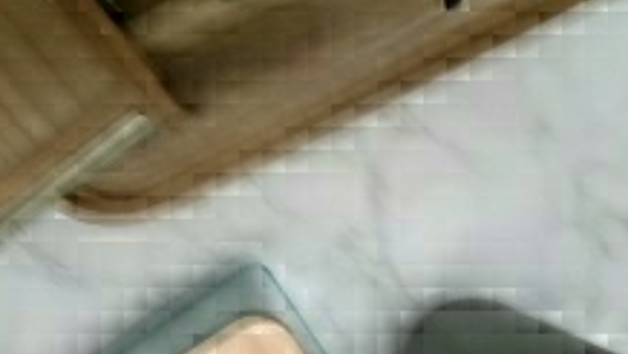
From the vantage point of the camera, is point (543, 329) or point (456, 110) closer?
point (543, 329)

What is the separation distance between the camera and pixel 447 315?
0.446 metres

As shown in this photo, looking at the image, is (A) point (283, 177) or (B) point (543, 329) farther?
(A) point (283, 177)

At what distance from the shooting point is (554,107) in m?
0.458

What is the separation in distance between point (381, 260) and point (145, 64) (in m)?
0.185

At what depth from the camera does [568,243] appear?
465 mm

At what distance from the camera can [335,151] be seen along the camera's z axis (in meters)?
0.452

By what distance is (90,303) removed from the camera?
1.473 ft

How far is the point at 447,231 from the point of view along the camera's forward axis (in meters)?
0.460

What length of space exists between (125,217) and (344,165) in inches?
4.45

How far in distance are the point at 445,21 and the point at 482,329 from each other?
0.145m

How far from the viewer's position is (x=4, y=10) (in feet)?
1.309

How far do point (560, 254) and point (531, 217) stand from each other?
2.4 centimetres

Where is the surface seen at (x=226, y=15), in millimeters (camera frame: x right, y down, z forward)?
(-41, -76, 415)

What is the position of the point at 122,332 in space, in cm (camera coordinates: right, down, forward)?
(-9.8, 7.9, 45.2)

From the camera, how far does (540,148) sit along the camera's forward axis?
460mm

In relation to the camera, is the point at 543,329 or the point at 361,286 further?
the point at 361,286

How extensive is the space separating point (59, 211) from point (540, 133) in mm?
247

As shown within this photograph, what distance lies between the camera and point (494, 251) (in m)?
0.463

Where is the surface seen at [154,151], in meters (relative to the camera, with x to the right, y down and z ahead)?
(-0.078, -0.013, 0.429)

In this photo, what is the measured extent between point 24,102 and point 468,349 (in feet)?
0.737
